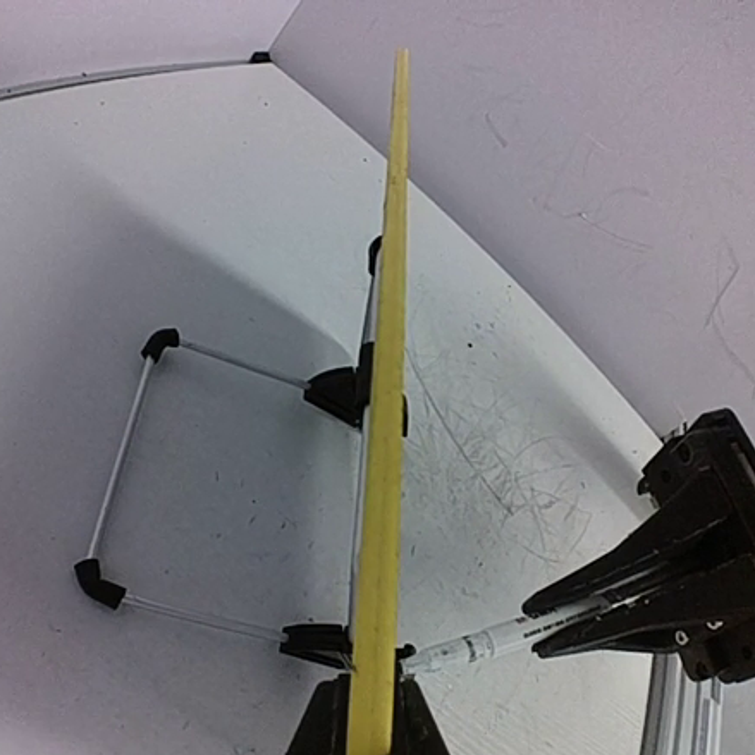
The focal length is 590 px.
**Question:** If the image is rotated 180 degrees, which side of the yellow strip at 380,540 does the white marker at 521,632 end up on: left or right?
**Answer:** Left.

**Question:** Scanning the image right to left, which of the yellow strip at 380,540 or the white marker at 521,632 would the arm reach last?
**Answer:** The yellow strip.

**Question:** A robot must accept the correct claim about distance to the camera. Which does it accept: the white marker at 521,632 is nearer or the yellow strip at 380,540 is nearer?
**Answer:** The yellow strip is nearer.

